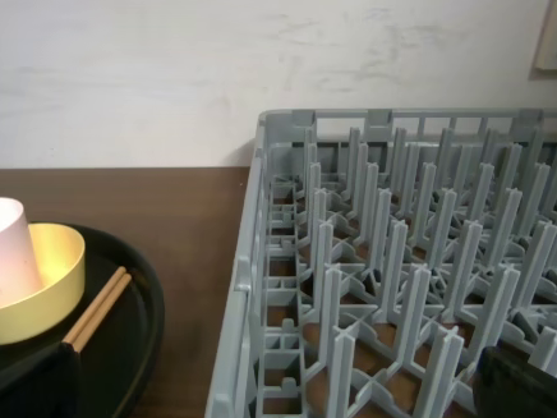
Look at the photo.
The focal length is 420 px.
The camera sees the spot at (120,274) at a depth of 38 centimeters.
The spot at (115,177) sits 61 centimeters from the camera.
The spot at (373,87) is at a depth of 59 centimeters.
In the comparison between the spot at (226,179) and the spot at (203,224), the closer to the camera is the spot at (203,224).
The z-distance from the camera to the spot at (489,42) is 56 centimeters.
